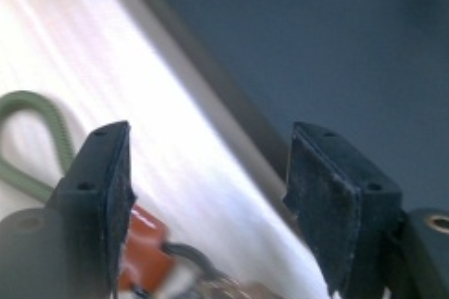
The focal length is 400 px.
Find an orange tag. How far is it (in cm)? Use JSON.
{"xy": [146, 263], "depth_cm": 13.5}
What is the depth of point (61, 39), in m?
0.19
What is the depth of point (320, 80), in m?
0.16
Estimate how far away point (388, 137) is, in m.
0.14
